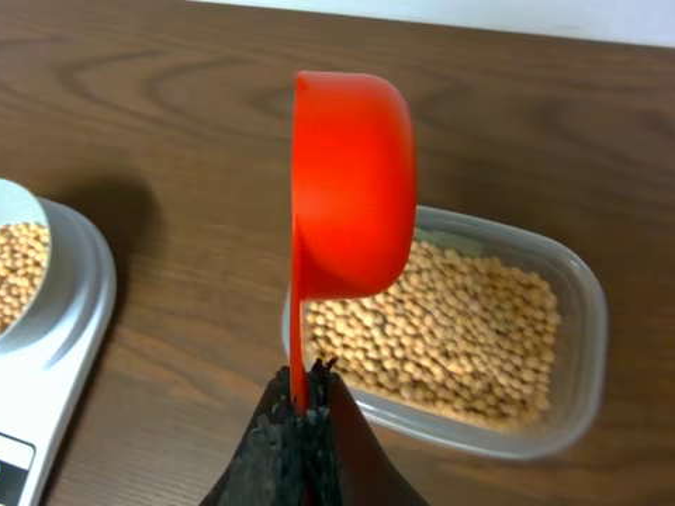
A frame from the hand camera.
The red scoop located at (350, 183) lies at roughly 9.7 centimeters from the camera.
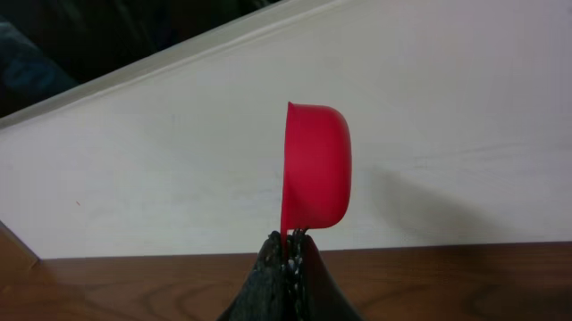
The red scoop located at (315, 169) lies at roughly 9.3 centimeters from the camera.
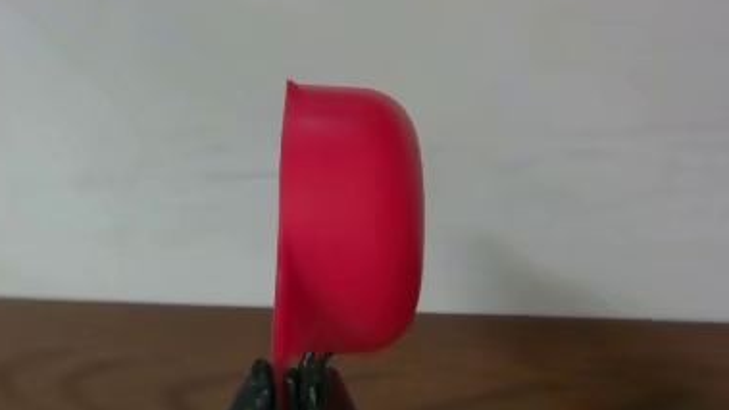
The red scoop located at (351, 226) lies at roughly 9.5 centimeters from the camera.
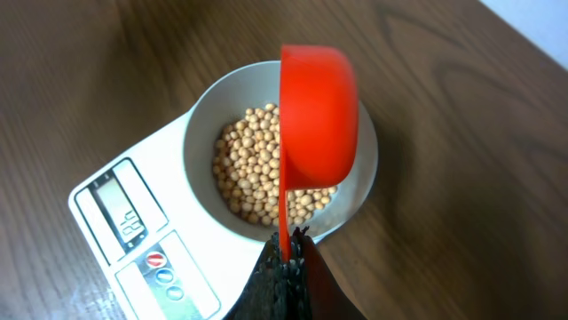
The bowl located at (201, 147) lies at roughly 19.6 centimeters from the camera.
